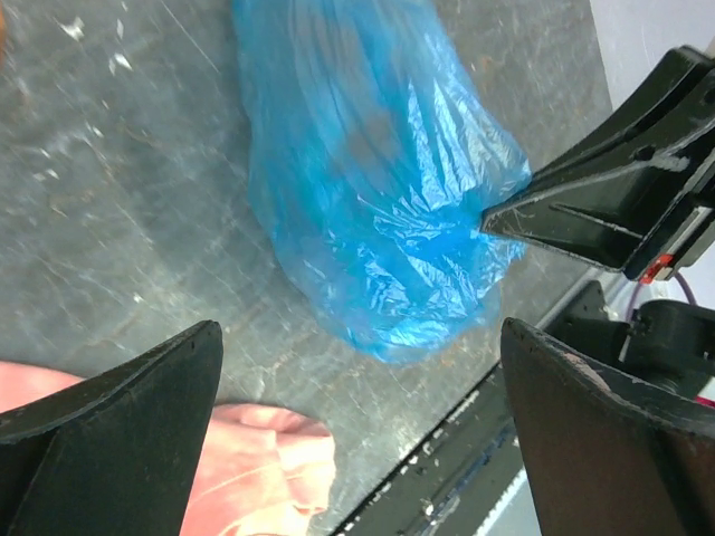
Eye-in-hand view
### depth of the surface at [540, 362]
Report lengths in millimetres. No need to be exact. Digits only.
115

### Depth comparison between the bag at pixel [375, 179] and the surface at [688, 410]: which is farther?
bag at pixel [375, 179]

### I'd like the distance from the camera to the surface at [112, 363]. Report lengths in millimetres. No need to be exact. Digits only.
255

